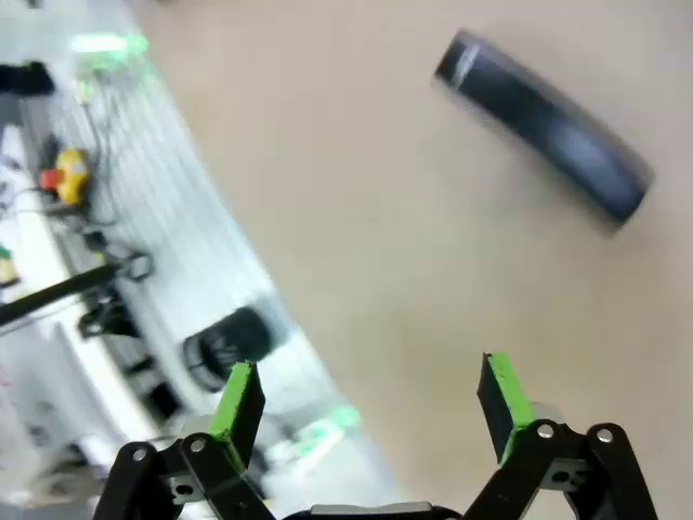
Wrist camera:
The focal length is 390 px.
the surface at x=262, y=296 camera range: 20 inches.
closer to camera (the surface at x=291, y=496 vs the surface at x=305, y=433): The surface at x=291, y=496.
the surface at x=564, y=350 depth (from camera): 8 inches.
